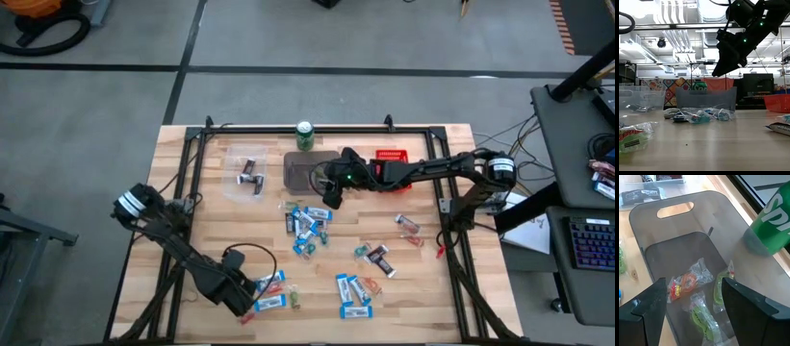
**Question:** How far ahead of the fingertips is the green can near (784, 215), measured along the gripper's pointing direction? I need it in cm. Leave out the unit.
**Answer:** 10.8

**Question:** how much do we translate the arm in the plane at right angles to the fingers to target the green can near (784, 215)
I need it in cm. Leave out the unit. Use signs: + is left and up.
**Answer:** (-11.9, 3.9)

